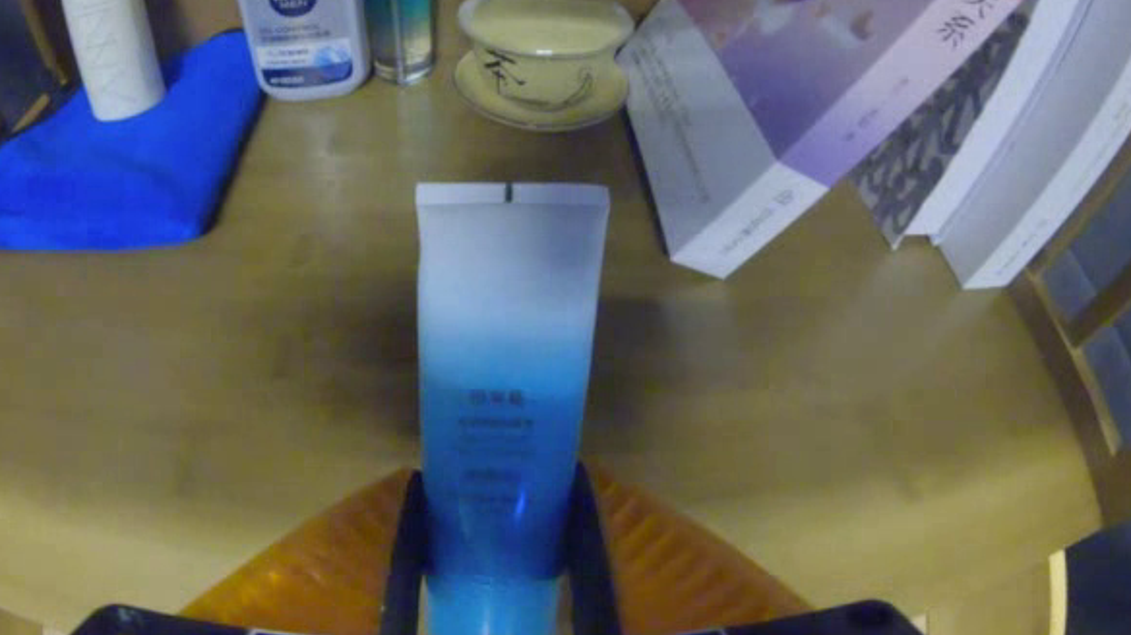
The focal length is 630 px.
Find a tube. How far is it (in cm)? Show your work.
Position in the image: (506, 374)
Edges: (421, 420), (582, 418)
Size in the image = √((582 - 421)² + (420 - 418)²) = 161 px
True size ≈ 3.2 cm
Depth = focal length × true size / size in the image = 630 × 3.2 / 161 = 12.5 cm
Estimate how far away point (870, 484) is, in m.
0.170
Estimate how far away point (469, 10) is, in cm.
27.5
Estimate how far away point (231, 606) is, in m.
0.073
